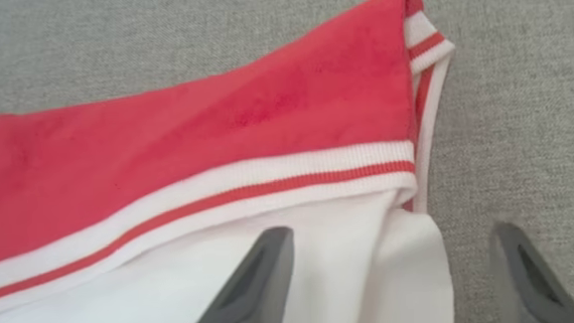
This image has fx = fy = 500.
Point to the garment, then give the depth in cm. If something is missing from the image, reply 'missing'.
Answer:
(167, 119), 17 cm
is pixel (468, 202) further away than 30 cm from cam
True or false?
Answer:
false
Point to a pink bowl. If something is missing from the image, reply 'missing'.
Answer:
missing
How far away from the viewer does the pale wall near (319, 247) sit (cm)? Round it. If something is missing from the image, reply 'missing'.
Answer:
missing
